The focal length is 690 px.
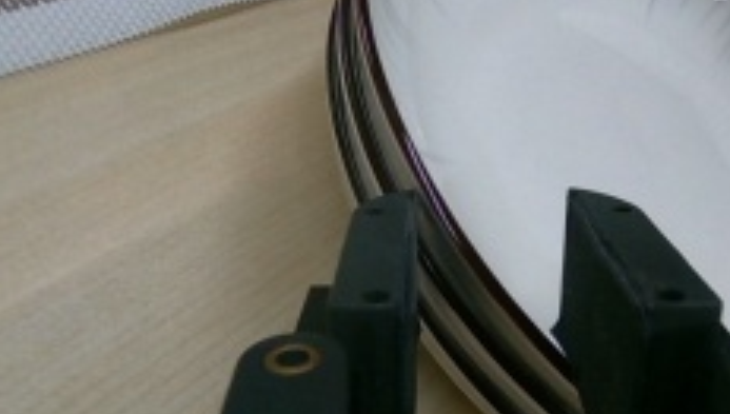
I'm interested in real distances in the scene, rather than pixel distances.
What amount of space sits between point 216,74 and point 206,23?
15 millimetres

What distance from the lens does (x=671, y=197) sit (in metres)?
0.18

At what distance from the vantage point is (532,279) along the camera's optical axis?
156 mm

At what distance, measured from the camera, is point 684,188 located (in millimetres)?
185

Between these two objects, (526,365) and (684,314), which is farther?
(526,365)

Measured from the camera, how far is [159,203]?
0.14m

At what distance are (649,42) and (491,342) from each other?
143 mm

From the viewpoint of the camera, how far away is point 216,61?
0.17 m

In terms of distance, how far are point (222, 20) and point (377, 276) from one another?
118 millimetres

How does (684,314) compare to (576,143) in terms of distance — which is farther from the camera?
(576,143)

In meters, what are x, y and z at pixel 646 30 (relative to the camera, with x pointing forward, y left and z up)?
(0.201, -0.086, 0.054)

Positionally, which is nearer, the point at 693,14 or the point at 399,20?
the point at 399,20

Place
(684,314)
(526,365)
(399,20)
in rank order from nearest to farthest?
(684,314), (526,365), (399,20)

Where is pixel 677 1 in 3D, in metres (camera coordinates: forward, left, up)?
(0.201, -0.096, 0.063)

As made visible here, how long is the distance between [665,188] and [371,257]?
0.13 meters

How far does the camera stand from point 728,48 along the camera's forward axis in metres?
0.20

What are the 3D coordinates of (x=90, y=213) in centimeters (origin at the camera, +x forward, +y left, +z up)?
(13.7, 5.2, -0.1)

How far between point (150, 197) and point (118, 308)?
24mm

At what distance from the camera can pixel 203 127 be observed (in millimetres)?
157

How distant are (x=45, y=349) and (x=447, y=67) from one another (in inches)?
4.11

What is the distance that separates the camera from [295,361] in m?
0.07

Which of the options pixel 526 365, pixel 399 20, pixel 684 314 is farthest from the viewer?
pixel 399 20

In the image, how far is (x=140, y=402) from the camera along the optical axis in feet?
0.41
